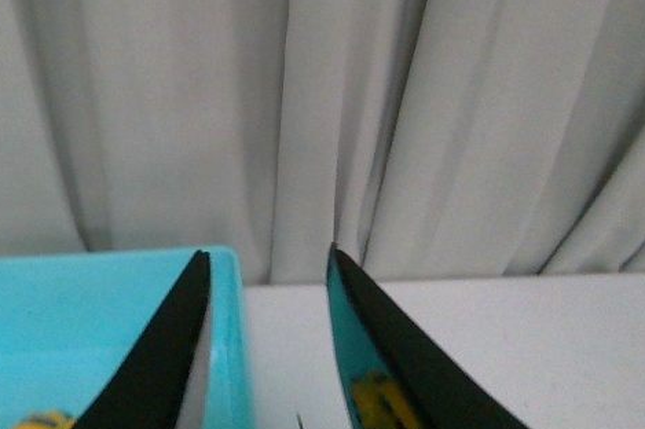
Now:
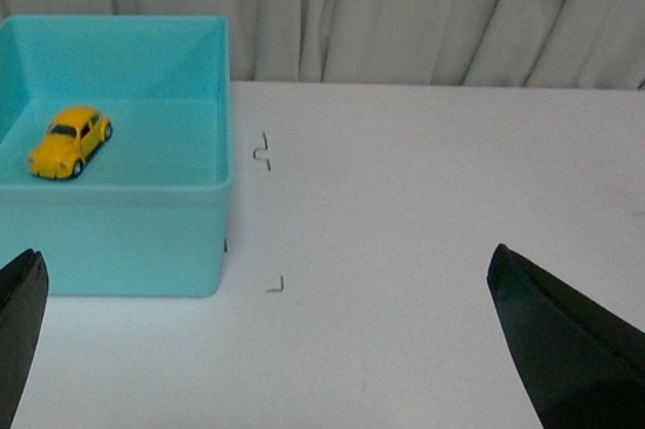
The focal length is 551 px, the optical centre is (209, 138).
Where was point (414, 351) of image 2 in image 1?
out of view
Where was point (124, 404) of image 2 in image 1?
out of view
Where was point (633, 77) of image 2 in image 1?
out of view
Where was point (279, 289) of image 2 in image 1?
out of view
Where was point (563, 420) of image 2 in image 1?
on the gripper
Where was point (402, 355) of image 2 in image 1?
out of view
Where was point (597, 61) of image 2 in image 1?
out of view
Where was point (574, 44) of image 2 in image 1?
out of view
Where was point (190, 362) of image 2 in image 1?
out of view
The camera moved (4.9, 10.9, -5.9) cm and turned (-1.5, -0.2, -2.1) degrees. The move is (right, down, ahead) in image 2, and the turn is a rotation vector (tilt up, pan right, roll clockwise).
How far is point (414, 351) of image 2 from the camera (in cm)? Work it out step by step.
Match in image 1: out of view, so can't triangulate
Estimated depth ≈ 37.8 cm
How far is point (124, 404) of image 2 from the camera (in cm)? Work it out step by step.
Match in image 1: out of view, so can't triangulate
Estimated depth ≈ 34.1 cm
